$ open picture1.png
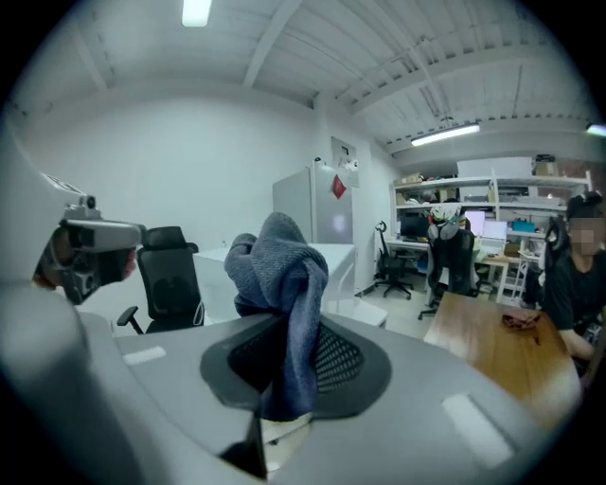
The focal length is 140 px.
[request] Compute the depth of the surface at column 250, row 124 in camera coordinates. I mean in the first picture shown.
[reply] Around 3.9 feet
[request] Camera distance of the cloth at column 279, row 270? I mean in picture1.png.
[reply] Around 0.3 feet
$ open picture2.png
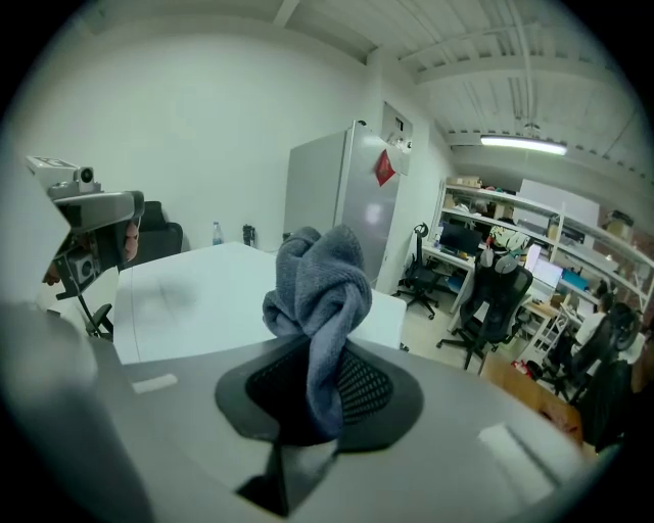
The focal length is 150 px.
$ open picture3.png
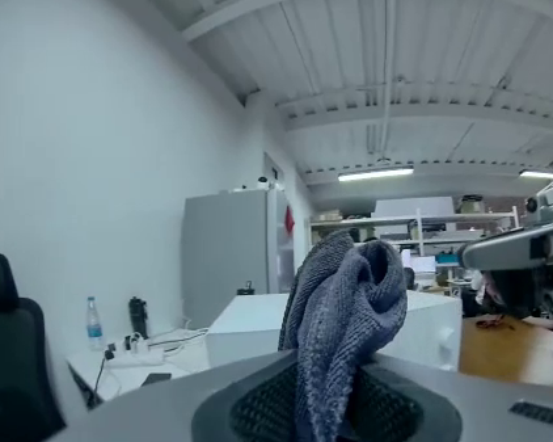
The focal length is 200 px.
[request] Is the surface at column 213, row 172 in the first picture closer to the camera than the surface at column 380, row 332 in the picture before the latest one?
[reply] No
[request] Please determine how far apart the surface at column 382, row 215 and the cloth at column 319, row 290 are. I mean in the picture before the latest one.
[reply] Around 2.9 feet
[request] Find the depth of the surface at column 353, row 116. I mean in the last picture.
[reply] Around 7.0 feet
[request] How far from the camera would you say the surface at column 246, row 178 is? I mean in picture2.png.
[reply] Around 3.0 feet
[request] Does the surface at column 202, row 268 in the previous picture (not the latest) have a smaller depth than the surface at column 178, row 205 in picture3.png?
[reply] Yes
